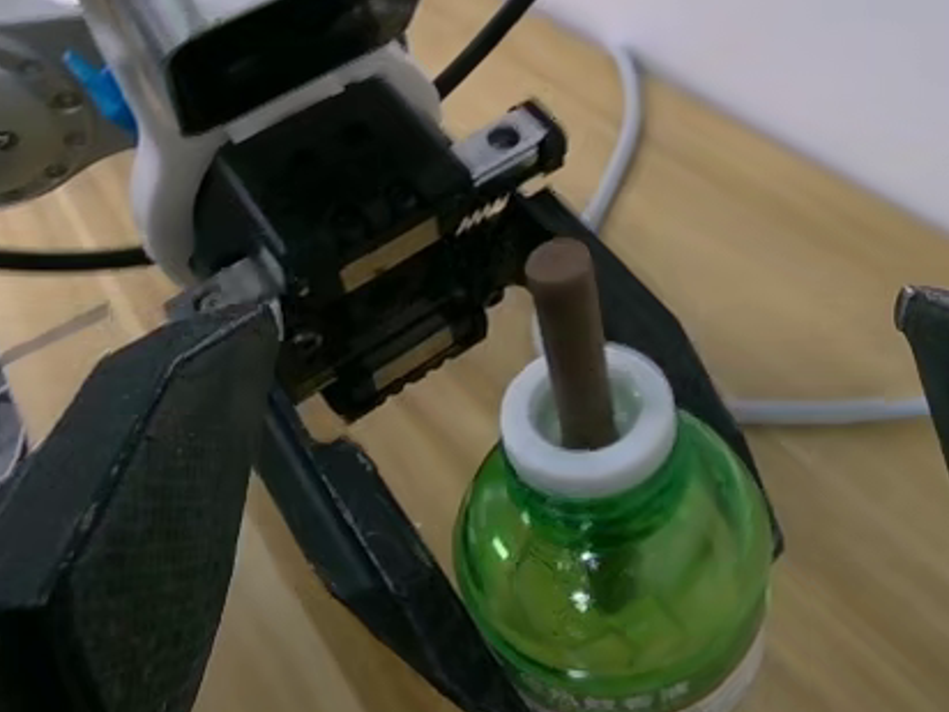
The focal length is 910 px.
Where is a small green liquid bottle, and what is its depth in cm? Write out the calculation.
Location: (616, 563)
Endpoints: (490, 645), (737, 460)
Apparent size = √((737 − 490)² + (645 − 460)²) = 309 px
Actual size ≈ 4.3 cm
Depth = focal length × actual size / apparent size = 910 × 4.3 / 309 = 12.7 cm
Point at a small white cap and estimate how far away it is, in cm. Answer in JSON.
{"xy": [579, 473], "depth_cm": 11.1}
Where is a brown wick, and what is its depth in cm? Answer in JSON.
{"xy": [558, 266], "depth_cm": 9.9}
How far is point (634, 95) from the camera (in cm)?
39.9
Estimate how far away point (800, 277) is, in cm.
31.6
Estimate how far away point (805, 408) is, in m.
0.274
